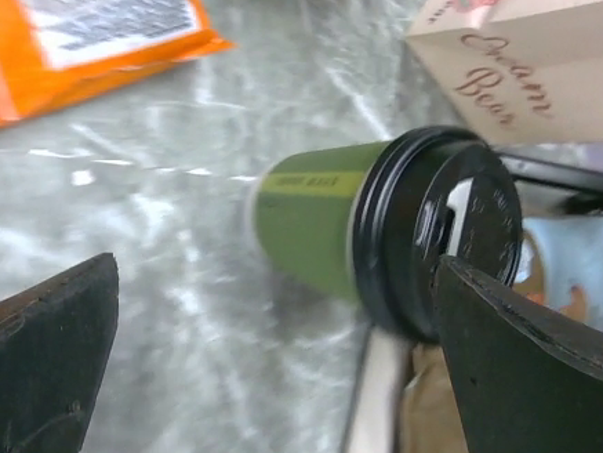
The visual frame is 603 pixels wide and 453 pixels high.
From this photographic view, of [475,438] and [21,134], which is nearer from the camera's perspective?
[475,438]

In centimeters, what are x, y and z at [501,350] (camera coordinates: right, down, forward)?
(3.7, 2.3, 10.3)

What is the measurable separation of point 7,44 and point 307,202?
131mm

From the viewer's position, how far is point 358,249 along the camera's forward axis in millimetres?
198

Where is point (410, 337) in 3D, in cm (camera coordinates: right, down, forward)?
(4.1, 4.2, 20.9)

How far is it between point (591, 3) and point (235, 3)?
172 millimetres

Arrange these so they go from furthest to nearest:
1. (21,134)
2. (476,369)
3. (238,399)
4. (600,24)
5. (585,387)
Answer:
(238,399) > (600,24) > (21,134) > (476,369) > (585,387)

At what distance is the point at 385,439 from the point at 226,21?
0.26m

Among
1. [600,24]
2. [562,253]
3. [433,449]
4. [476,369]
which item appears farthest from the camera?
[562,253]

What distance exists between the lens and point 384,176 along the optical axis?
20.0 centimetres

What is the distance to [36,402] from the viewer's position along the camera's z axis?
0.10m

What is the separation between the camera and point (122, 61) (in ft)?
0.72

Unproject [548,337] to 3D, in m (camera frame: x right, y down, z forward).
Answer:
(0.041, 0.018, 0.091)

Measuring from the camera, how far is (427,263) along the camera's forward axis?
20.0 cm

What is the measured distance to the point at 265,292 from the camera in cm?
30.1

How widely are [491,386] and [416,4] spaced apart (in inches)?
11.82

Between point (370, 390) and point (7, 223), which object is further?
point (370, 390)

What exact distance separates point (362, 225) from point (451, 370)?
2.85 inches

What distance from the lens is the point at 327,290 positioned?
0.809 feet

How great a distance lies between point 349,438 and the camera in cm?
34.6

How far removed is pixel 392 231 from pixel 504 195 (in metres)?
0.06

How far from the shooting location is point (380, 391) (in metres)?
0.34

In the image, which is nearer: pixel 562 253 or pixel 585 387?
pixel 585 387
